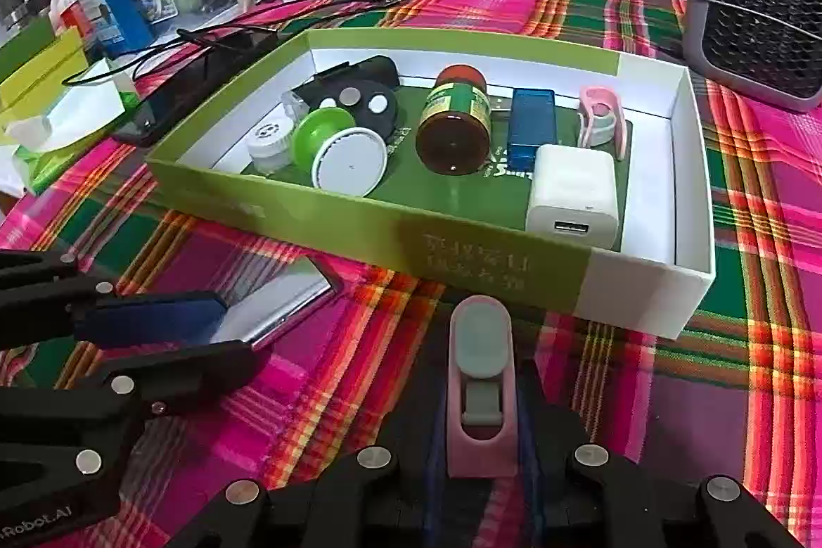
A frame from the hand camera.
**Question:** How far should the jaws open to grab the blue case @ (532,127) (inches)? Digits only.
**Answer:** 0.8

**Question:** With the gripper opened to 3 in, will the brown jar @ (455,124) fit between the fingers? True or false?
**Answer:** true

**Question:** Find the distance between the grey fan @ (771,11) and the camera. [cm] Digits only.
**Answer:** 19.2

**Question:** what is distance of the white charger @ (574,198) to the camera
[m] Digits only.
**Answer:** 0.148

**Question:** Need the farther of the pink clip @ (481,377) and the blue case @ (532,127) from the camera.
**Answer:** blue case

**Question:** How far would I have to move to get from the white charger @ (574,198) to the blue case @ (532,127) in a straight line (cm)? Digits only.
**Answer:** 5.3

